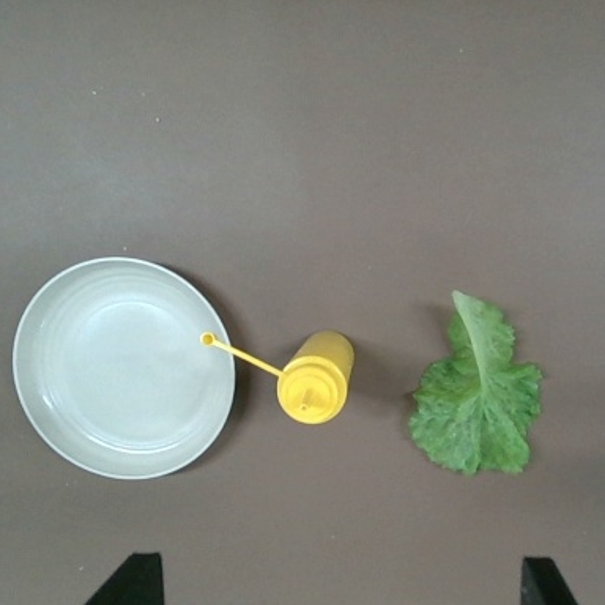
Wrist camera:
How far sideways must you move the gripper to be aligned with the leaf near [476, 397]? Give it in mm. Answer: 91 mm right
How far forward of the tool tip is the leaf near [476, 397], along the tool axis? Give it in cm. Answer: 36.4 cm
